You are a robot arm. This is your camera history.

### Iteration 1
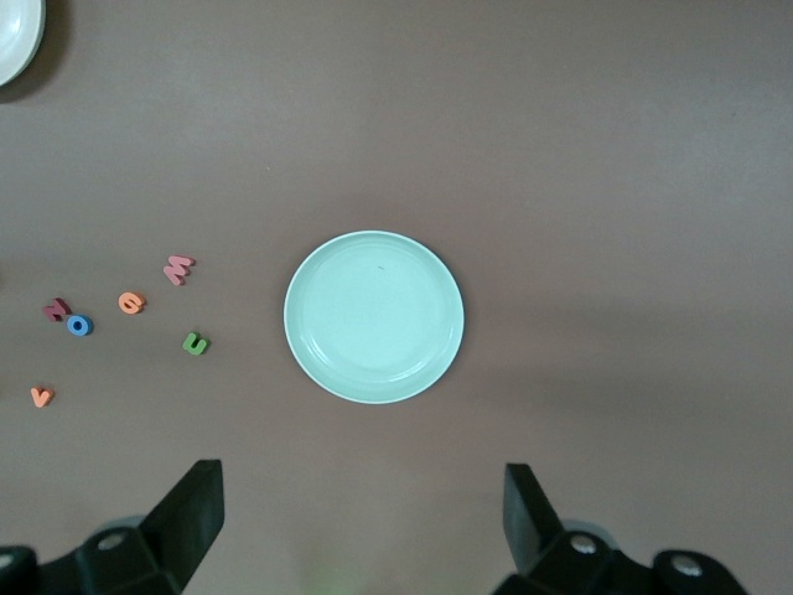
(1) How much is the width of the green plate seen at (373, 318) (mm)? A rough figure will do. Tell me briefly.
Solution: I'd estimate 199 mm.

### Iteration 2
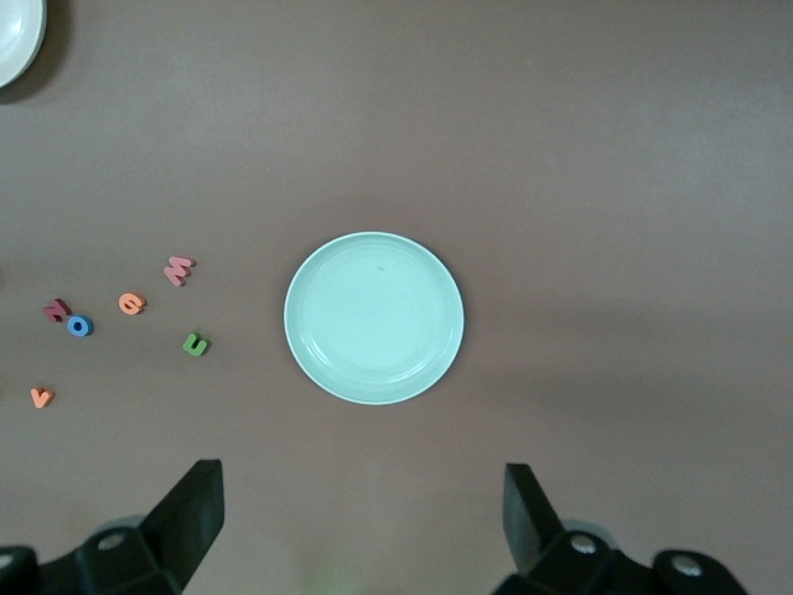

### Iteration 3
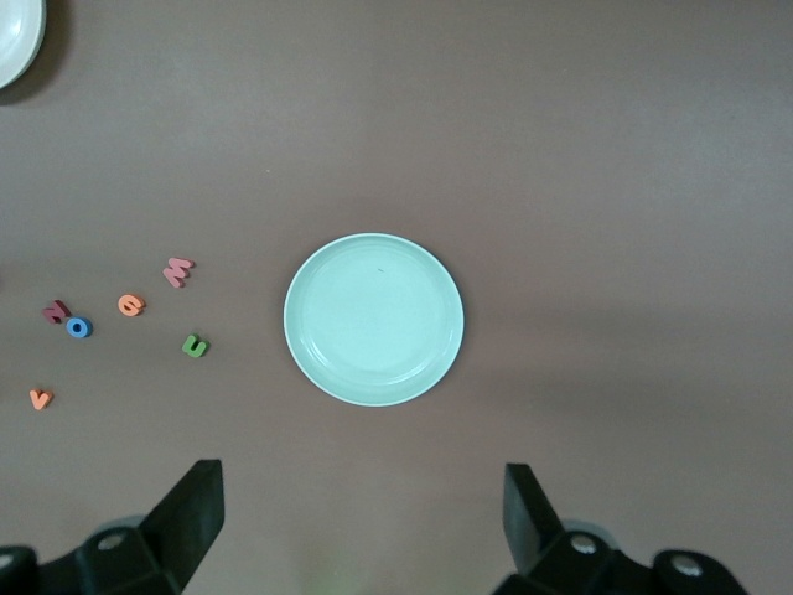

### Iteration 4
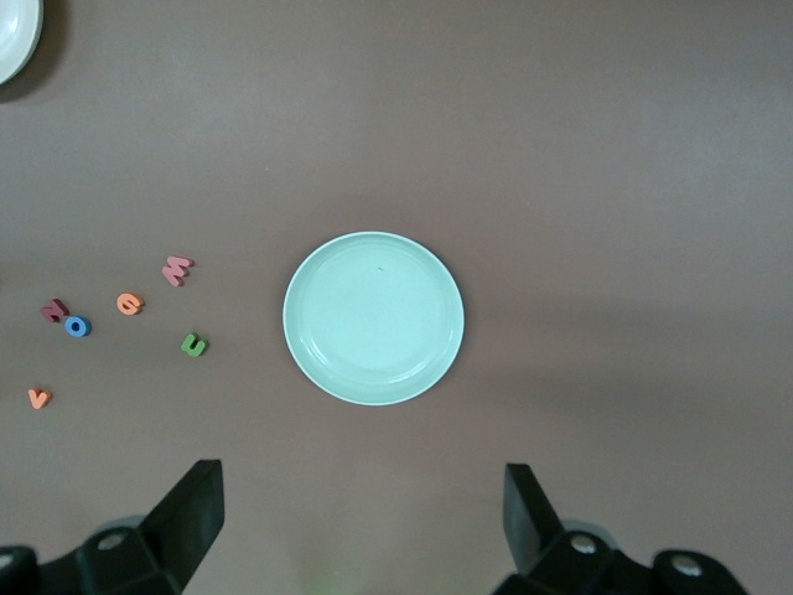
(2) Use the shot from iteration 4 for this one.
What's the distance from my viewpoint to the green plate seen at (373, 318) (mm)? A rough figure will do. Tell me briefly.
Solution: Depth: 547 mm.
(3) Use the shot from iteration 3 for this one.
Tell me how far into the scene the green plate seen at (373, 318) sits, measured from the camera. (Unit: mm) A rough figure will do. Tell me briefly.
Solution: Roughly 550 mm.
